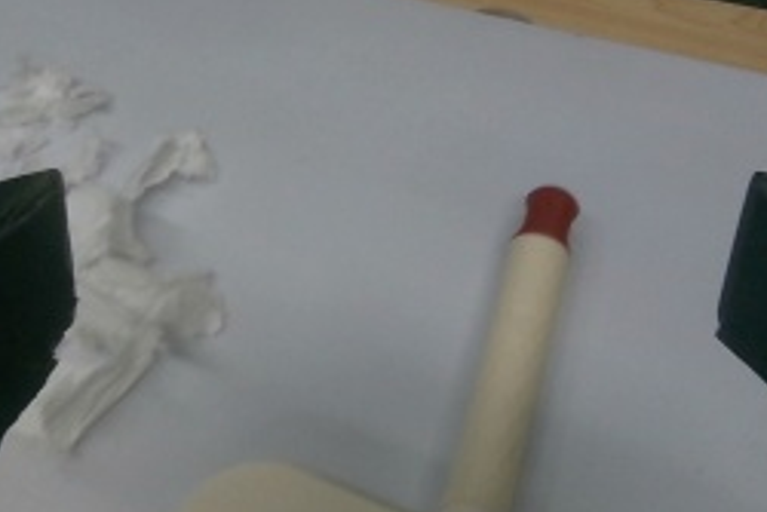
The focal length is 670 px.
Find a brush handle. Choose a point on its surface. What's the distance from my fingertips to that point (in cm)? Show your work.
Where the fingertips would meet: at (380, 197), depth ≈ 11.2 cm
Brush handle: at (480, 489), depth ≈ 20.8 cm
Forward = object depth - fingertip depth = 20.8 - 11.2 = 9.6 cm
Right of the fingertips ≈ 3.9 cm
Down from the fingertips ≈ 9.7 cm
Straight-line distance = sqrt(forward^2 + right^2 + down^2) = sqrt(9.6^2 + 3.9^2 + 9.7^2) = 14.2 cm
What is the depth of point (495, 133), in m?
0.327
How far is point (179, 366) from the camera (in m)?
0.249
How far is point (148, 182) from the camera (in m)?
0.307
